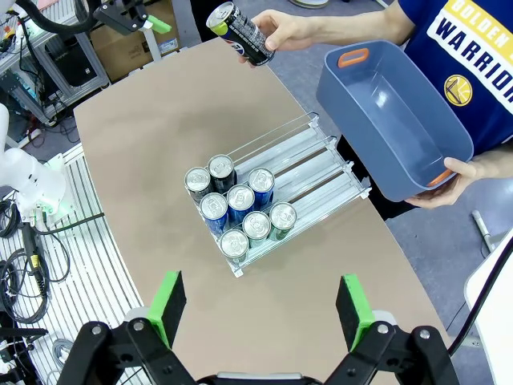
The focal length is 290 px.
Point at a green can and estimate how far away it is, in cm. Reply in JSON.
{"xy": [282, 216], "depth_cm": 52.3}
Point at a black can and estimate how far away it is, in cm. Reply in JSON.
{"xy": [227, 22], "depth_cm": 35.4}
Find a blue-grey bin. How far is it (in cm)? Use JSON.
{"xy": [390, 114], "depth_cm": 51.9}
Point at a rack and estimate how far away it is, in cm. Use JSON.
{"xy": [314, 180], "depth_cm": 69.5}
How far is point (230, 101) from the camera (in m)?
0.766
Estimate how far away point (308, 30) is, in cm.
43.9
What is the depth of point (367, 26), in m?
0.491
